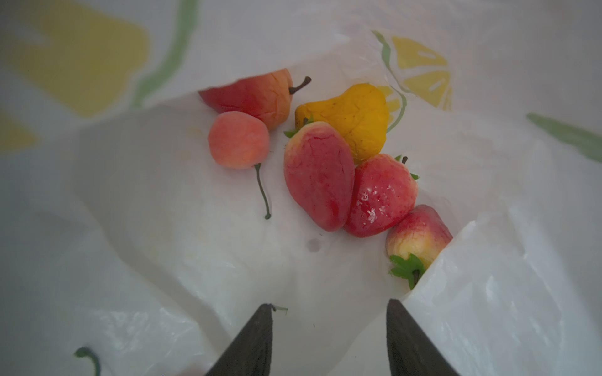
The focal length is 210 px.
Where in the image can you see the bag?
[163,227]

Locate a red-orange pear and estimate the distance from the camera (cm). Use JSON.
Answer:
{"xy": [257, 95], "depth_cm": 17.1}

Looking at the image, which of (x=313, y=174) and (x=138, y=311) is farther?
(x=313, y=174)

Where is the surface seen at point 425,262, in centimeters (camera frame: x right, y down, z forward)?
(8.9, 4.9, 15.6)

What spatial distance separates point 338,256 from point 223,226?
0.094m

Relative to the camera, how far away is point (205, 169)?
0.156 m

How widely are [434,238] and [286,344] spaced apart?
0.416 feet

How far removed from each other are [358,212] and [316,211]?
0.036m

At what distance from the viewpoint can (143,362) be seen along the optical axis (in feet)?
0.333

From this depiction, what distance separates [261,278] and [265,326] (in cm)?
6.2

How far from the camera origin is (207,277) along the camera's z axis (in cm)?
12.8

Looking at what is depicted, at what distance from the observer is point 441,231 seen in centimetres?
16.5

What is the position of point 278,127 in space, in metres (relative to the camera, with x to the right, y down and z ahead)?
(-0.026, -0.057, 0.204)

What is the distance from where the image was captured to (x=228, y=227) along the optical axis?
147 millimetres

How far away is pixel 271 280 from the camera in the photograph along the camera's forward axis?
14.6 centimetres

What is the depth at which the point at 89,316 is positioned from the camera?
0.101 metres

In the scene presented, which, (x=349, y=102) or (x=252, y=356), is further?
(x=349, y=102)

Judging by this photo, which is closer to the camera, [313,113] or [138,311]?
[138,311]

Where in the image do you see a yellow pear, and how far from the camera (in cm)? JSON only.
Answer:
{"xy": [355, 117], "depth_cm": 17.7}

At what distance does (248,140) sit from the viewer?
0.148 metres
